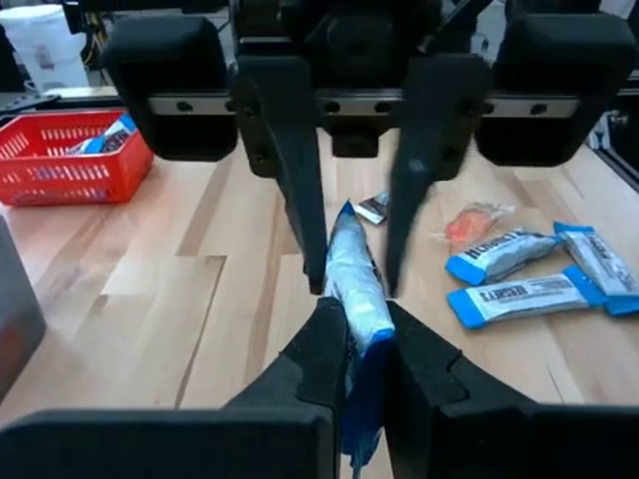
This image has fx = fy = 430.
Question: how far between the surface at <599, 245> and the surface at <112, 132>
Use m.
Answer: about 0.460 metres

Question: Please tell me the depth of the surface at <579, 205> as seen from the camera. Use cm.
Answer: about 37.7 centimetres

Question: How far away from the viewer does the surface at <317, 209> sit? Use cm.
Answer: about 13.8 centimetres

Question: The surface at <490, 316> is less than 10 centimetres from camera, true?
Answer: no

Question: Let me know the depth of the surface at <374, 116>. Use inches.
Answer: about 7.1 inches

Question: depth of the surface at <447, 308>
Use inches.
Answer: about 11.4 inches

